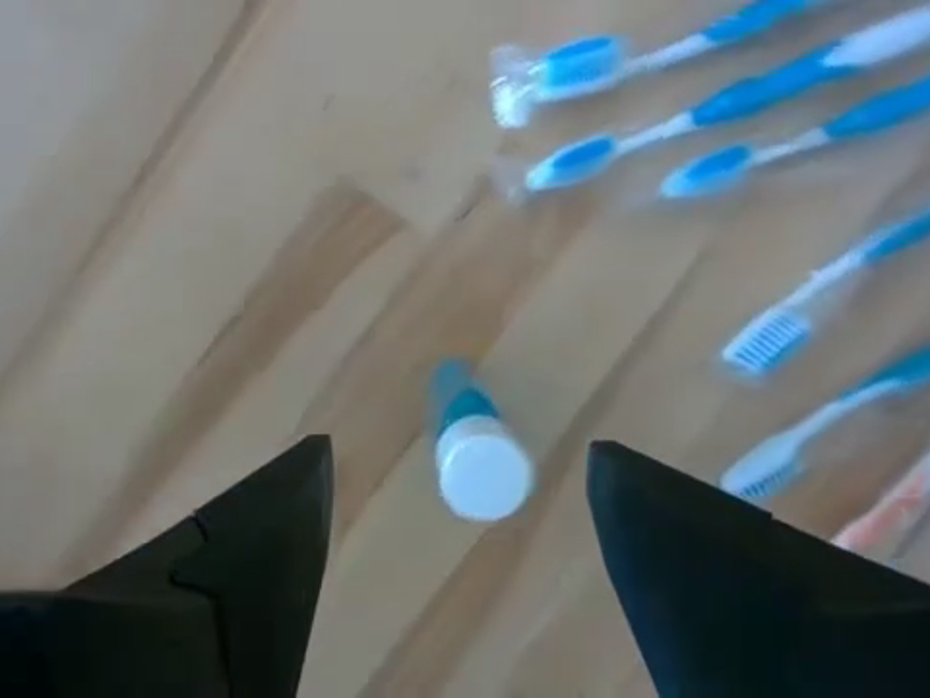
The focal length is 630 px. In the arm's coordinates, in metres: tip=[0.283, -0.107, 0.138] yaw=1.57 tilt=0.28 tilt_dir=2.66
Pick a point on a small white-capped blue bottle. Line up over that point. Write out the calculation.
Small white-capped blue bottle: at (471, 450)
Where the gripper would land: (389, 371)
Offset right in the picture ≈ 0.010 m
Offset up in the picture ≈ -0.007 m
Picture right, in the arm's axes = (cos(yaw), sin(yaw)) = (cos(1.57), sin(1.57)) = (0.001, 1.000)
Picture up, in the arm's axes = (-sin(yaw), cos(yaw)) = (-1.000, 0.001)
Move = offset right * picture right + offset up * picture up = 0.010 * (0.001, 1.000) + (-0.007) * (-1.000, 0.001) = (0.007, 0.010) m
Goal = tip + move = (0.283, -0.107) + (0.007, 0.010) = (0.290, -0.097) m
Distance to move = sqrt(0.007^2 + 0.010^2) = 0.012 m
Lined up before the move (within 0.02 m)? 0.012 < 0.02, so yes
